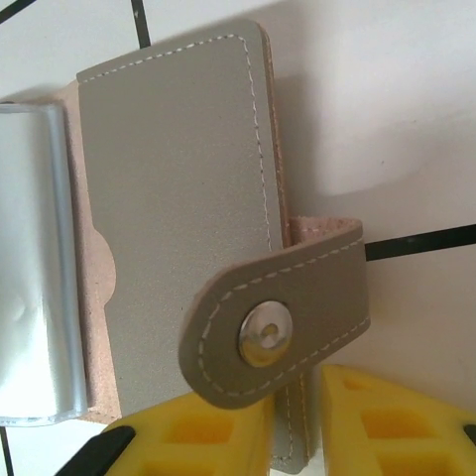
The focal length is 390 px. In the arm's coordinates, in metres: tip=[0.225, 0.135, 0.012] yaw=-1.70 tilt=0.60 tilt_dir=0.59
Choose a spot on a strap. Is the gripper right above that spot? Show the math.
Strap: pixel (281, 328)
Spot straight below the gripper: (297, 386)
Gap right in the image ≈ 0.011 m, after correcting for the viewing angle (in raw pixels, the point is left of the landing spot)
Gap up in the image ≈ 0.023 m
Image right, in the arm's axes = (cos(yaw), sin(yaw)) = (cos(-1.70), sin(-1.70)) = (-0.129, -0.992)
Image up, in the arm's axes = (-sin(yaw), cos(yaw)) = (0.992, -0.129)
Move = gap right * image right + gap up * image up = 0.011 * (-0.129, -0.992) + 0.023 * (0.992, -0.129) = (0.021, -0.014) m
Target = tip + move = (0.225, 0.135) + (0.021, -0.014) = (0.246, 0.121) m
Length of the move = sqrt(0.021^2 + (-0.014)^2) = 0.025 m
Lined up (within 0.02 m)? 0.025 >= 0.02, so no
